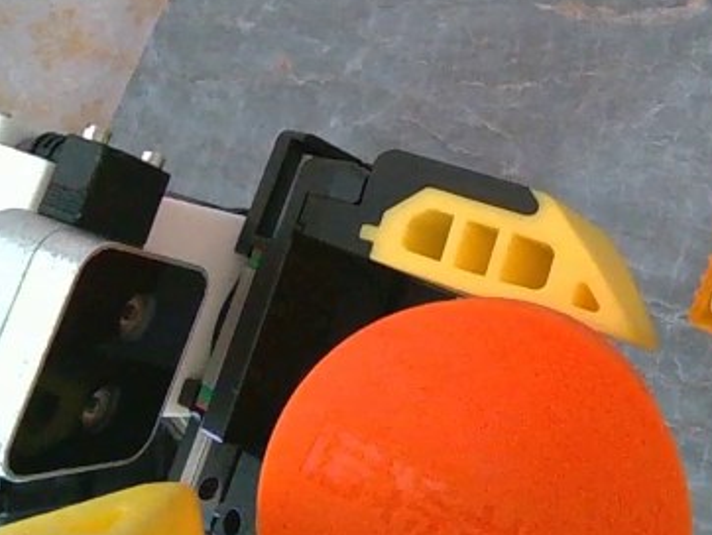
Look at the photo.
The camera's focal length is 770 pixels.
Camera-to-spot at (655, 284) range?
A) 23 cm B) 39 cm
B

What's the camera's distance to the spot at (248, 463)?
A) 40 cm B) 19 cm
B

I'd like the distance from the camera to the spot at (20, 288).
A) 13 cm B) 26 cm C) 100 cm D) 51 cm
A

